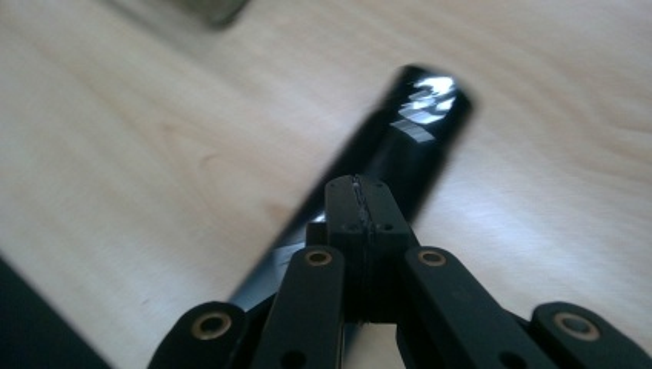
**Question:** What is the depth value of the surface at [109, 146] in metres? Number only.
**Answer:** 0.173

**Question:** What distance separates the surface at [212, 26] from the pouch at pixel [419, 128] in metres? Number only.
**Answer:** 0.122

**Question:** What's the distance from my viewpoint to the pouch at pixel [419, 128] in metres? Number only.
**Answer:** 0.157

